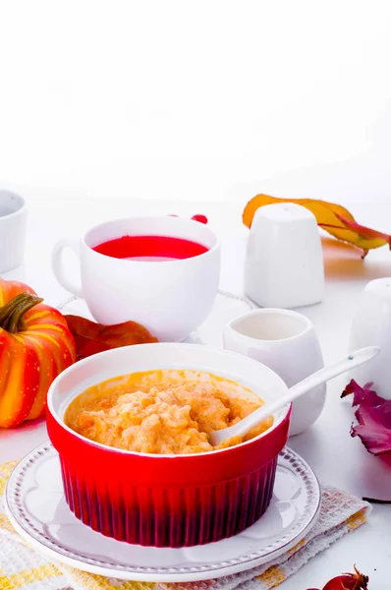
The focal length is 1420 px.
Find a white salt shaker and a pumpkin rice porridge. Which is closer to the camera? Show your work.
White salt shaker: pixel (284, 258), depth ~ 95.5 cm
Pumpkin rice porridge: pixel (163, 411), depth ~ 68.7 cm
Depths: 68.7 < 95.5
Closer to the camera: pumpkin rice porridge
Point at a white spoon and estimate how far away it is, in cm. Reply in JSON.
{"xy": [295, 393], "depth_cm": 68.2}
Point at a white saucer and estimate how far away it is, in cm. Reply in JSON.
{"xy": [152, 562], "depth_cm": 65.6}
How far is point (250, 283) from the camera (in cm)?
98.4
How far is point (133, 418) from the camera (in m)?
0.678
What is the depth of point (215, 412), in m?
0.705
